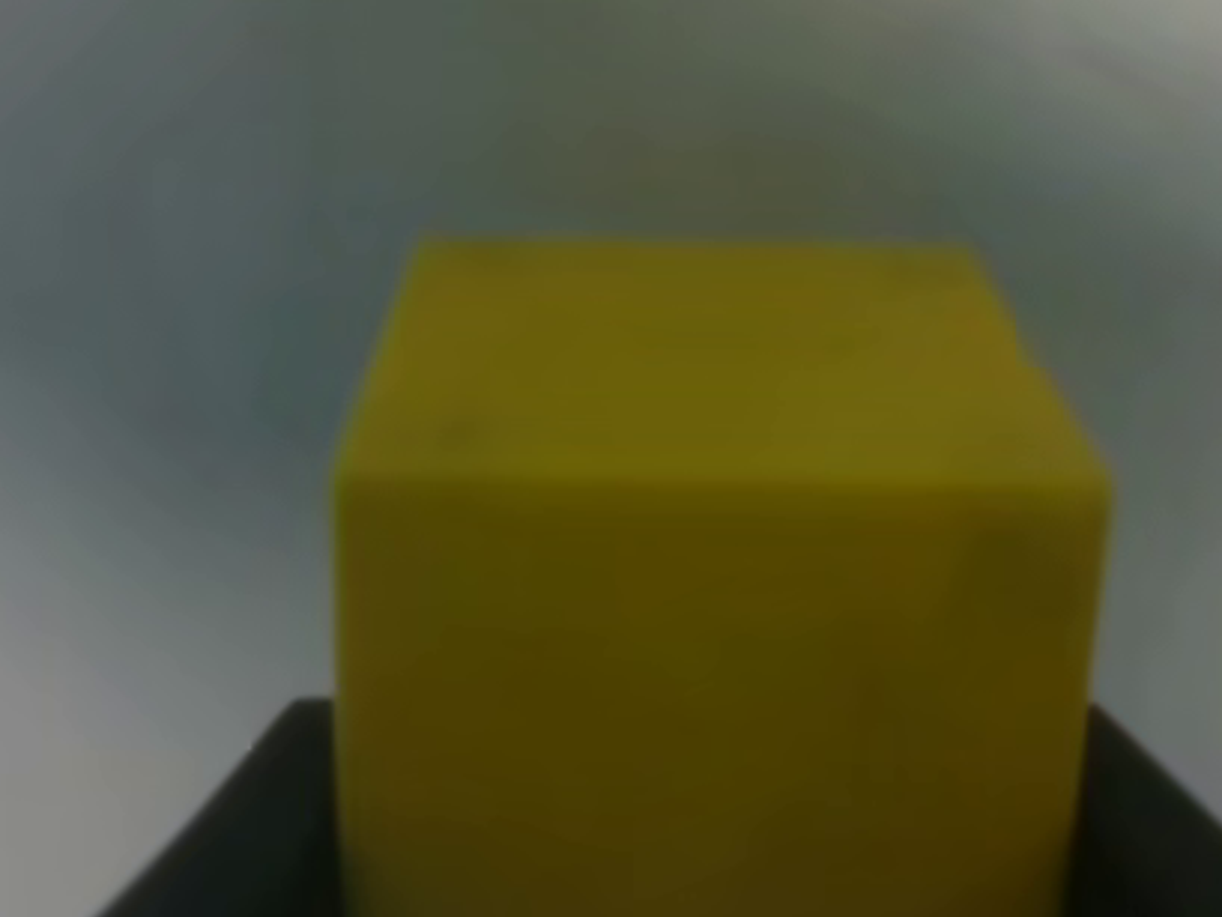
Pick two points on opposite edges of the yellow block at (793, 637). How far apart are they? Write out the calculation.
Physical span: about 4.1 cm
Opposite edges: (336, 637), (1092, 637)
Apparent span = 1092 - 336 = 756 px
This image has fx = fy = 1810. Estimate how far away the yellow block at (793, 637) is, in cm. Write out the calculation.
Distance = focal length * physical span / apparent span = 1810 * 4.1 / 756 = 9.8 cm
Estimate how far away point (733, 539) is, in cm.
9.5
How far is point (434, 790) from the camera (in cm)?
9.8
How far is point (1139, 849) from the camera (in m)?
0.098
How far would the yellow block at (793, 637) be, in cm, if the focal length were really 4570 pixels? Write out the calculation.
Distance = focal length * physical span / apparent span = 4570 * 4.1 / 756 = 24.8 cm
